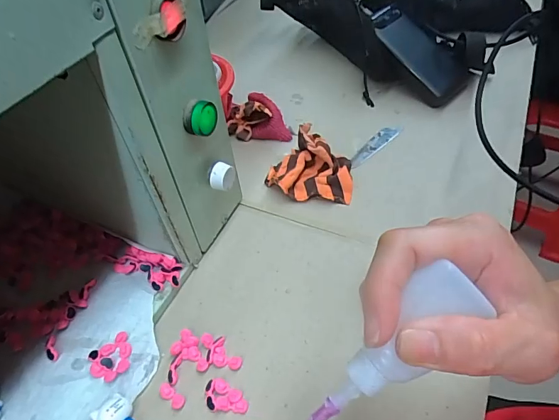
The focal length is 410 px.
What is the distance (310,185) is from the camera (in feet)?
1.520

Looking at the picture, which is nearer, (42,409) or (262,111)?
(42,409)

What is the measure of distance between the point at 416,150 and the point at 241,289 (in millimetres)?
282

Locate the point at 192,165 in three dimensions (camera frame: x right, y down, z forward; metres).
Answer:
(-0.076, -0.039, 0.357)

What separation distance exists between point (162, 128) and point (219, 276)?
158 mm

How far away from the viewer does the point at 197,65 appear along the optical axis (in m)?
0.322

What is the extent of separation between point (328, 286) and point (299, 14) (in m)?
0.491

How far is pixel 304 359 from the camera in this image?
1.100 feet

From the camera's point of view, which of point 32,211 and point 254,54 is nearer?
point 32,211

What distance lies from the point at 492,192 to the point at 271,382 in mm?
314

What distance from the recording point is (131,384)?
0.327m

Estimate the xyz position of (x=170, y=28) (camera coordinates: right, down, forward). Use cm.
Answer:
(-7.2, -12.1, 27.1)

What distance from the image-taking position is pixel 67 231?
415 mm

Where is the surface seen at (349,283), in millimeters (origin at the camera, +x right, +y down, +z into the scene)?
(64, 68, 378)

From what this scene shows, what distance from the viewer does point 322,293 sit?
14.87 inches

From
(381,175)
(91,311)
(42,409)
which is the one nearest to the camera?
(42,409)

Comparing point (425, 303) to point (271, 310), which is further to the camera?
point (271, 310)

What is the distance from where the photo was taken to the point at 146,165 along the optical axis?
299mm

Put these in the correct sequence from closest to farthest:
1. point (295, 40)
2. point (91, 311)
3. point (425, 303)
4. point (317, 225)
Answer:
point (425, 303), point (91, 311), point (317, 225), point (295, 40)

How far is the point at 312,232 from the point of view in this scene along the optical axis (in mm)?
426

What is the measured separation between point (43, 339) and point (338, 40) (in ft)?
1.857

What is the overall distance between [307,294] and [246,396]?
4.12 inches

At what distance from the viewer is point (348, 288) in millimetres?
376
